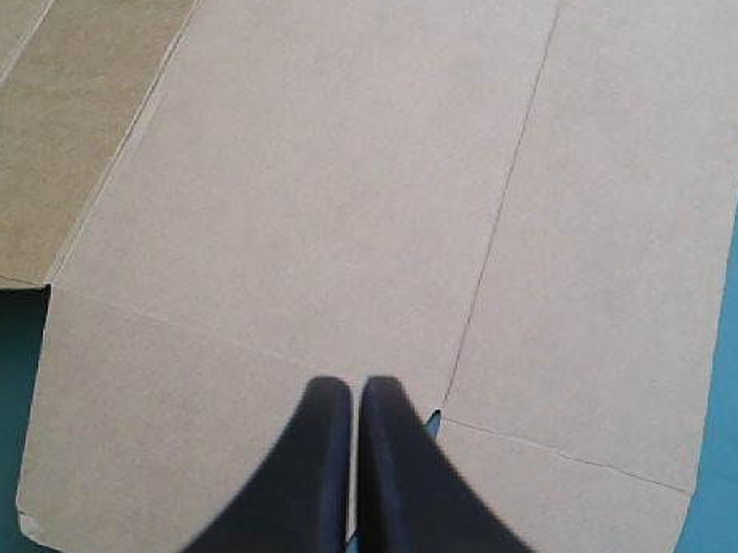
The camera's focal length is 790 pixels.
Prompt: Estimate the real-world distance between the point at (663, 435) and the point at (563, 268).
Options: 8 cm | 4 cm | 17 cm
Response: 8 cm

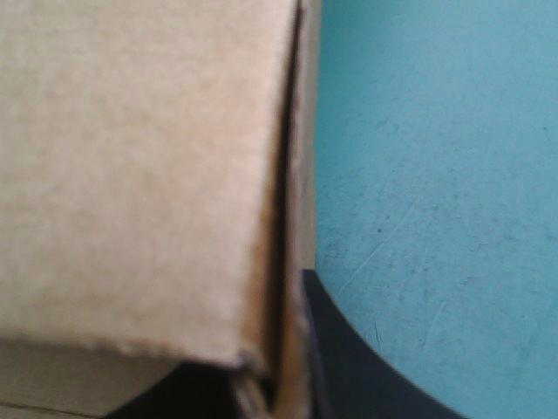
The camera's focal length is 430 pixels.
Prompt: Estimate the real-world distance between the point at (463, 100) and the point at (492, 193).
Options: 6 cm | 11 cm
Response: 6 cm

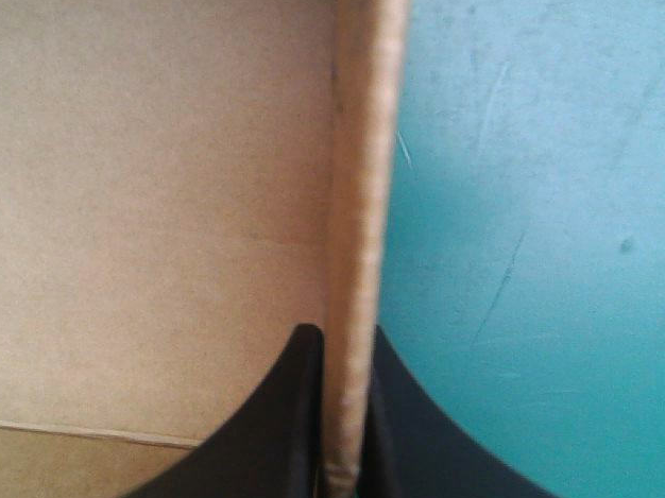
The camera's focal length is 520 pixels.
Prompt: Estimate the real-world distance between the point at (511, 55) and the point at (629, 380).
Options: 8 cm | 11 cm
Response: 11 cm

